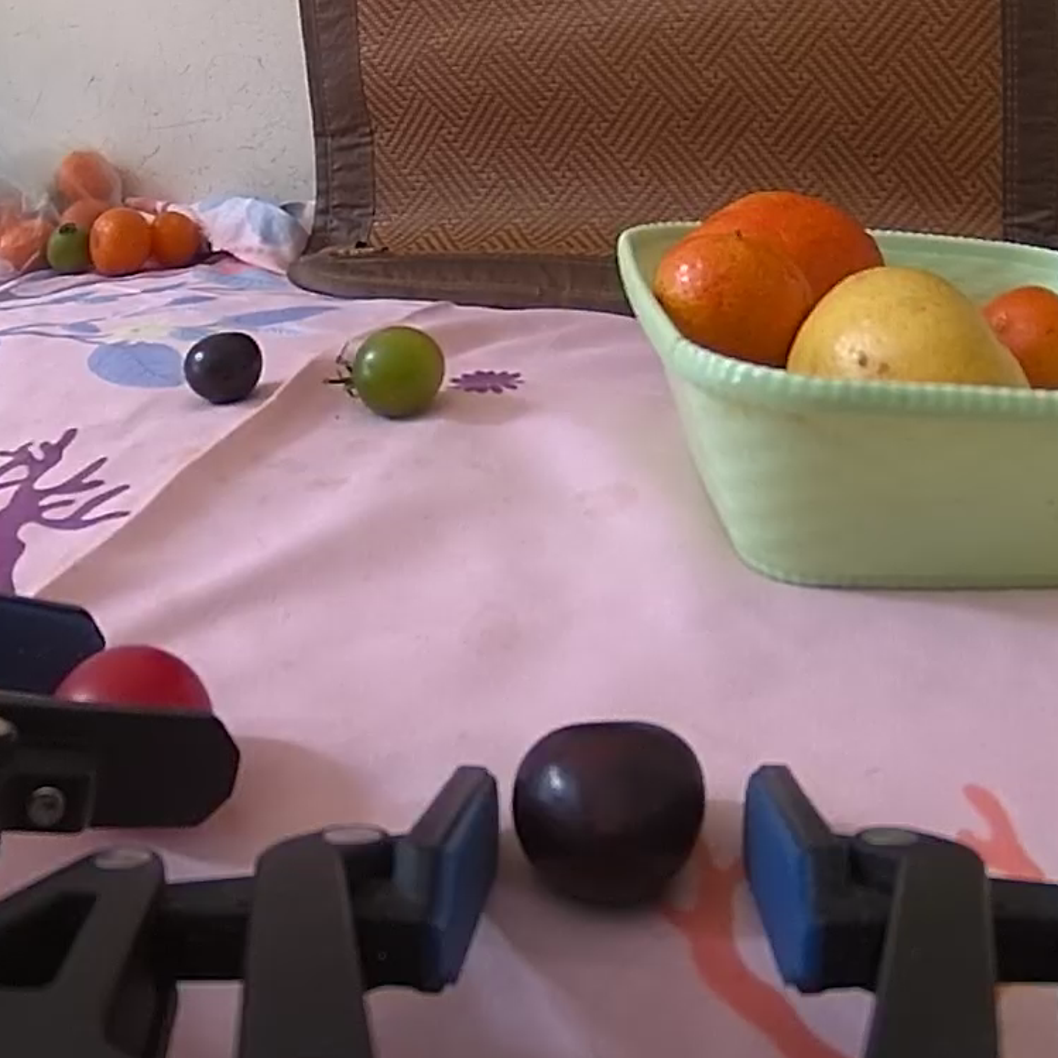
Pushing the dark plum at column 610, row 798 to the yellow fruit at column 893, row 321 moves it, in depth from the camera, farther
Horizontally in the image, the dark plum is, relative to the green fruit at column 391, row 372, to the right.
Sliding the green fruit at column 391, row 372 over to the dark plum would move it in the image in this vertical direction: down.
